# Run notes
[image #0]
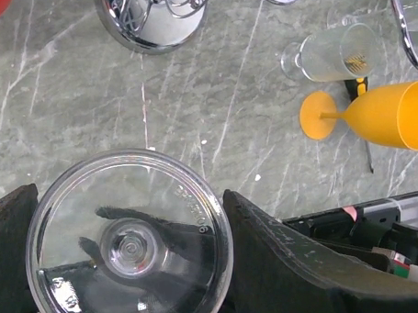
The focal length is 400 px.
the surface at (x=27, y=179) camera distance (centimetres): 43.8
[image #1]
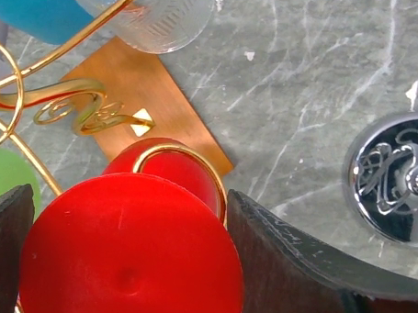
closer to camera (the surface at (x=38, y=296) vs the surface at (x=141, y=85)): surface at (x=38, y=296)
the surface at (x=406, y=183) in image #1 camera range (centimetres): 44.4
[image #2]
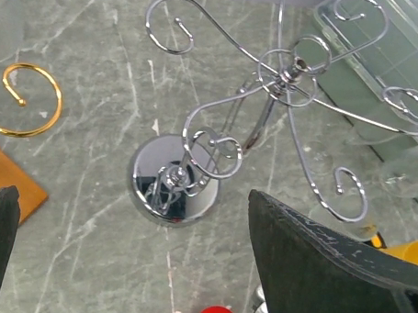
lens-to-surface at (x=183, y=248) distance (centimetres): 59.4
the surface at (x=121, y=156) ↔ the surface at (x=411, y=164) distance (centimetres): 41.7
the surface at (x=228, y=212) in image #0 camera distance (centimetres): 14.3
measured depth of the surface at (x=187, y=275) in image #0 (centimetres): 13.1
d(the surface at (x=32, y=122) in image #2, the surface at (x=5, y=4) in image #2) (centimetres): 29.9
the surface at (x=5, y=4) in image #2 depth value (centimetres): 29.6
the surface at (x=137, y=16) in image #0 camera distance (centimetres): 46.5
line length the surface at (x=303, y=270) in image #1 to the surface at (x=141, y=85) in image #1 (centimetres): 41.3
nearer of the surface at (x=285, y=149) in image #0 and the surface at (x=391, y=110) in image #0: surface at (x=391, y=110) in image #0
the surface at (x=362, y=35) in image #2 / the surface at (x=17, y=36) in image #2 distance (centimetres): 54.6
